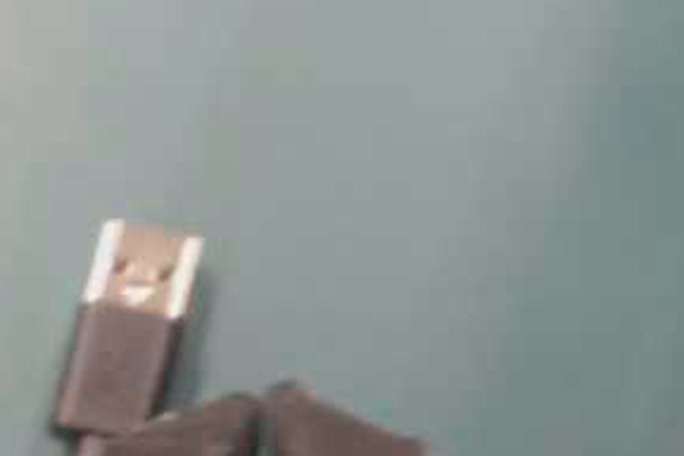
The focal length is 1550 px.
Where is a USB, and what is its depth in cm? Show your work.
Location: (129, 328)
Opposite edges: (74, 330), (182, 358)
Apparent span = sqrt((182 - 74)**2 + (358 - 330)**2) = 112 px
Physical span ~ 1.4 cm
Distance from the camera = focal length * physical span / apparent span = 1550 * 1.4 / 112 = 19.4 cm
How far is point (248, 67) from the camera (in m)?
0.224
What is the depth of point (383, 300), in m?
0.205
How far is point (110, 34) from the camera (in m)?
0.228
